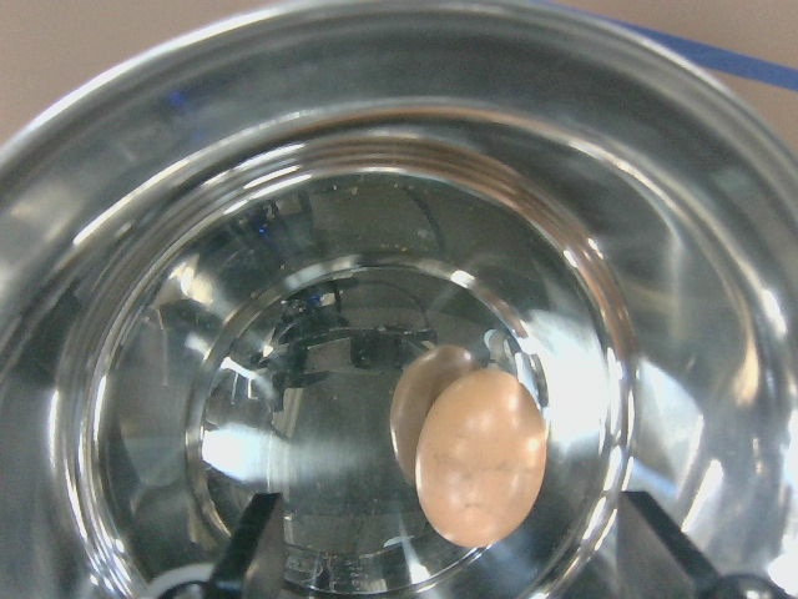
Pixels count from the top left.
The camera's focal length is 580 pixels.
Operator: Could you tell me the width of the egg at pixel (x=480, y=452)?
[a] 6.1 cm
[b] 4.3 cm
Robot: b
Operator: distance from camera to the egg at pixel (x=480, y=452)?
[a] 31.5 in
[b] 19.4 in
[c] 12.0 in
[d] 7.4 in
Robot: d
